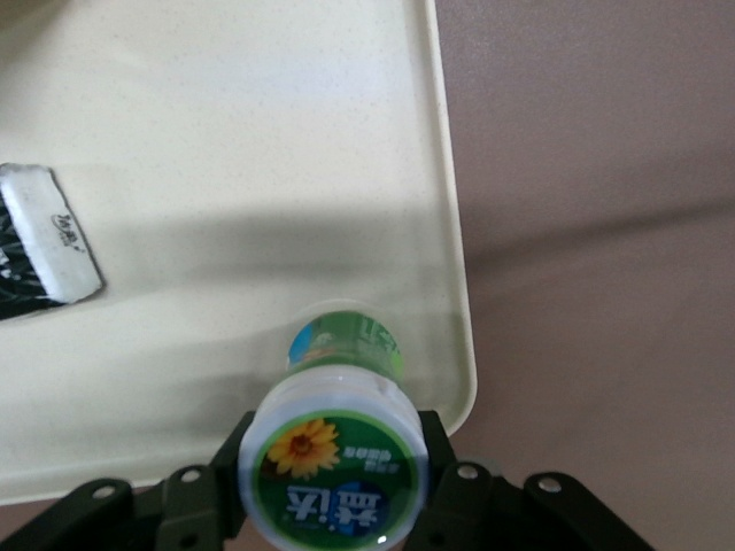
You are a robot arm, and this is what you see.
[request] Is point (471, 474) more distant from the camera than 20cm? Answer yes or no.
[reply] No.
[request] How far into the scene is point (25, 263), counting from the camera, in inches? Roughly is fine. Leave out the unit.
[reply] 6
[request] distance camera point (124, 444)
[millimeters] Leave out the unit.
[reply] 218
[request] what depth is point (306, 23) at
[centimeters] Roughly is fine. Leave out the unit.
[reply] 16
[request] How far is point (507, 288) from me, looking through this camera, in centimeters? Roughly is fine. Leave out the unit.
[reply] 19
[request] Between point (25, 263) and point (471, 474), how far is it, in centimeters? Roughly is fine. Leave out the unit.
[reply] 17
